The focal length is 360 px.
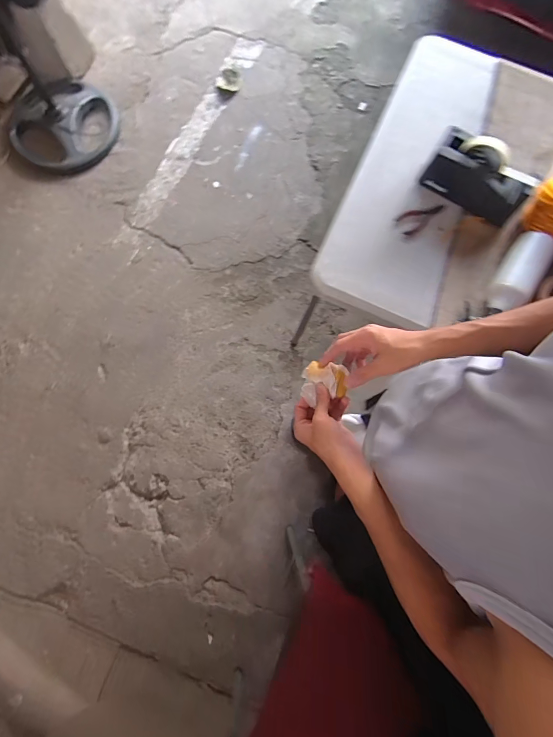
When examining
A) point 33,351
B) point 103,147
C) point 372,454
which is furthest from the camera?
point 103,147

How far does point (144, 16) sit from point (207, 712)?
3128 millimetres

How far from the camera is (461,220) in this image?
2.514ft

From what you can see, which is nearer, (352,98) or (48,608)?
(48,608)

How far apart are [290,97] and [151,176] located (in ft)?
2.550

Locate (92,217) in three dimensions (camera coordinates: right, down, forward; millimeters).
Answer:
(-815, -672, 1542)

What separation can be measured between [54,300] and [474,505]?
1.652m

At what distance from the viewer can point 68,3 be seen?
1574mm

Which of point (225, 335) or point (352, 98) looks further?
point (352, 98)

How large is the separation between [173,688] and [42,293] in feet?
5.020

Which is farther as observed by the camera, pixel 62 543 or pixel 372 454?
pixel 62 543

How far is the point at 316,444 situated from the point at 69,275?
57.00 inches

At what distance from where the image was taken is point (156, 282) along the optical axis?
1.513 m

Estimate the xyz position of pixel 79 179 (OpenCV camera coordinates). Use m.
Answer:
(-0.898, -0.859, 1.573)

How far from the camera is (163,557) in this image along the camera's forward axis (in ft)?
4.374

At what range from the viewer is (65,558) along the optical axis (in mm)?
1300

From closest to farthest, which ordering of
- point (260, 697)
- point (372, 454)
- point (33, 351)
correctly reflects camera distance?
point (372, 454) → point (260, 697) → point (33, 351)

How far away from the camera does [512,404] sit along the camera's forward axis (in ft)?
0.932

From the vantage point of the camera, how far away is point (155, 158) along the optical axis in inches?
64.92

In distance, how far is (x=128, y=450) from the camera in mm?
1388

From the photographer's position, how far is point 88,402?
4.598ft

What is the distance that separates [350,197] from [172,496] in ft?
3.817

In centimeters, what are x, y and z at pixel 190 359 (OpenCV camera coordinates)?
(-34.7, -4.0, 144.6)
